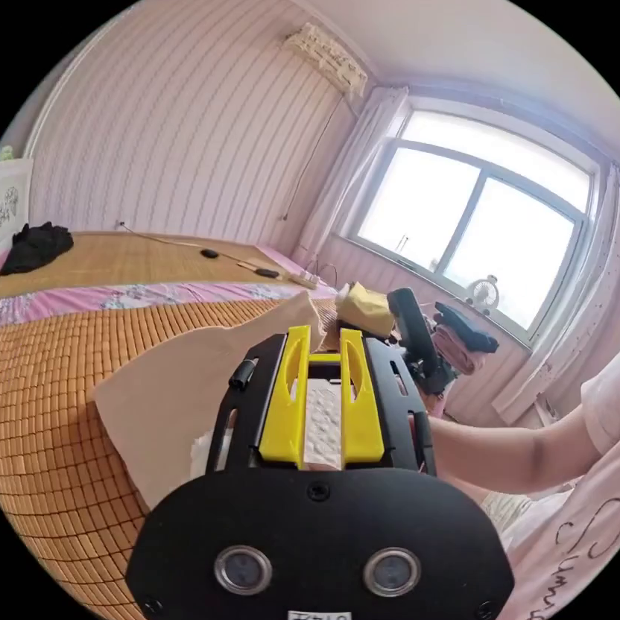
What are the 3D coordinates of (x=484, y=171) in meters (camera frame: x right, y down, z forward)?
(1.545, -1.319, 1.258)

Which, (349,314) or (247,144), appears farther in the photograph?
(247,144)

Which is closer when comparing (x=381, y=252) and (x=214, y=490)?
(x=214, y=490)

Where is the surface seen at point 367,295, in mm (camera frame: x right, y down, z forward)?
(271, -72, 977)

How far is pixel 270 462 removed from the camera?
57 millimetres

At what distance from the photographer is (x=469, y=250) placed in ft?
4.859

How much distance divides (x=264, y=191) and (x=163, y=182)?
35.70 inches

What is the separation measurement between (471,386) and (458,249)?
3.976ft

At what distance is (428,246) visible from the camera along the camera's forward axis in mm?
1738

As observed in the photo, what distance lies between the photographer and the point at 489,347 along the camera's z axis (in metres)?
0.634

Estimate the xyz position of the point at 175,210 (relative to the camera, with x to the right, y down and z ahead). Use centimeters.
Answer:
(-105.6, -78.7, 136.1)

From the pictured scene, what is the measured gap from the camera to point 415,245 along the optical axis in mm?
1824

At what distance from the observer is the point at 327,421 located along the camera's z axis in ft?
1.529

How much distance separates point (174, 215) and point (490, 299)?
2621 millimetres

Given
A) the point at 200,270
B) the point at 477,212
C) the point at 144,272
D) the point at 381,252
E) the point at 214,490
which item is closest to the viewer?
the point at 214,490

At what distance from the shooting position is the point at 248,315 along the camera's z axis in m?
0.810

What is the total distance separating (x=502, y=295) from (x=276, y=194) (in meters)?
2.246

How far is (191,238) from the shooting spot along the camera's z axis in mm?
1493

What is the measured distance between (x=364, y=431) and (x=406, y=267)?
2.033m

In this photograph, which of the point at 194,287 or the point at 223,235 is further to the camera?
the point at 223,235

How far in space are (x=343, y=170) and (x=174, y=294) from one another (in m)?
2.025

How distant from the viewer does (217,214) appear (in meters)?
1.625

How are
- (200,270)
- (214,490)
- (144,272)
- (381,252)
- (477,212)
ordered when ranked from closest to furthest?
(214,490) → (144,272) → (200,270) → (477,212) → (381,252)
